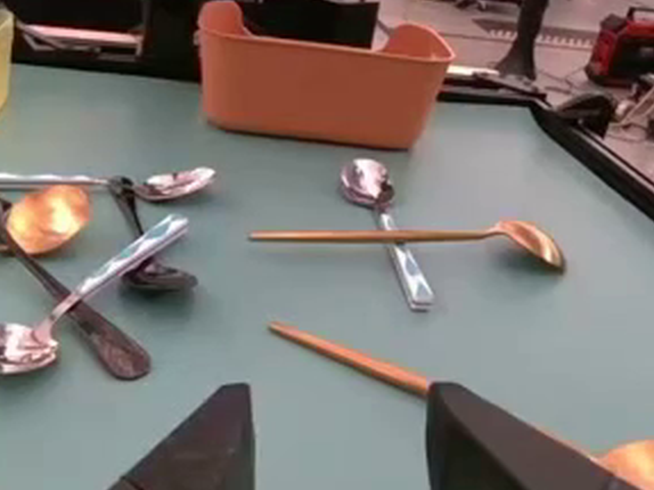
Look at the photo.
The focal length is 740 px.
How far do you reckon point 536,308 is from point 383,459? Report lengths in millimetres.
167 mm

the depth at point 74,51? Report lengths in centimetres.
68.9 cm

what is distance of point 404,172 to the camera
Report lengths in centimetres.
57.9 cm

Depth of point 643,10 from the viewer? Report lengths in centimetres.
473.9 cm

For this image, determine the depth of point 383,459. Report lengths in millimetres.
290 mm

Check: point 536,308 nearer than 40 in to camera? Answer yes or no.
Yes

